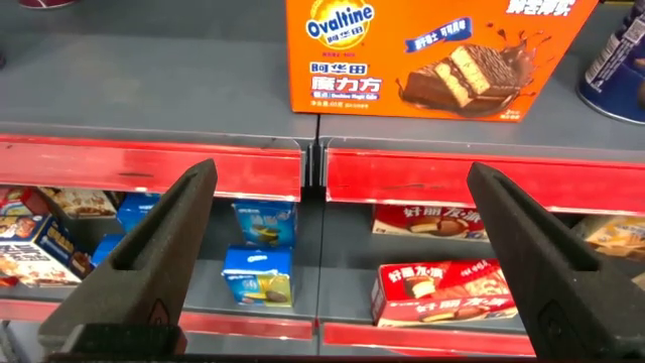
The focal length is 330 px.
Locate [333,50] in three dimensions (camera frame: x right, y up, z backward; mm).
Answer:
(8, 83, -211)

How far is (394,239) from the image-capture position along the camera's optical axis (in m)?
0.635

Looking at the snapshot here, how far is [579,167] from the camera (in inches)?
8.92

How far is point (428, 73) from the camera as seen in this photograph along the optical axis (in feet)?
0.724

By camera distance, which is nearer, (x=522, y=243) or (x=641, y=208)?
(x=522, y=243)

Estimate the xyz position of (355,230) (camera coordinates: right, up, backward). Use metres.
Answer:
(0.067, -0.098, -0.648)

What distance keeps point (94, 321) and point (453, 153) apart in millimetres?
227

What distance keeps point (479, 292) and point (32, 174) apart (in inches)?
20.66

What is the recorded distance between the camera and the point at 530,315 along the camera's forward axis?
8.8 cm

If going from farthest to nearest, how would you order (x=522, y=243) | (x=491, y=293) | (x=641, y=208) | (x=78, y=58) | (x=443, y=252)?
(x=443, y=252) > (x=491, y=293) > (x=78, y=58) > (x=641, y=208) > (x=522, y=243)

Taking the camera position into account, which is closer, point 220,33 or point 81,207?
point 220,33

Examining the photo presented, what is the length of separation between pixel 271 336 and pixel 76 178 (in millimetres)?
422

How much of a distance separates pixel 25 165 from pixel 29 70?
105mm

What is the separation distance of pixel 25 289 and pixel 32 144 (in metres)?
0.483

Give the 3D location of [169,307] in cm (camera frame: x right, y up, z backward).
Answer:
(-3.8, -3.2, -8.3)

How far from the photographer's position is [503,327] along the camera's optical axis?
1.724 feet

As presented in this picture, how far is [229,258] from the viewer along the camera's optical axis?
47.3 cm

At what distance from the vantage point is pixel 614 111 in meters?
0.249

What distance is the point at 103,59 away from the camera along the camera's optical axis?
0.305 meters

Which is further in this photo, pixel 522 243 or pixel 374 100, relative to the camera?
pixel 374 100

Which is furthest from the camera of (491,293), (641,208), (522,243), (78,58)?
(491,293)

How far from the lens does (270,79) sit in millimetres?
283

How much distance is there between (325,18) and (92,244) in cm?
62.5
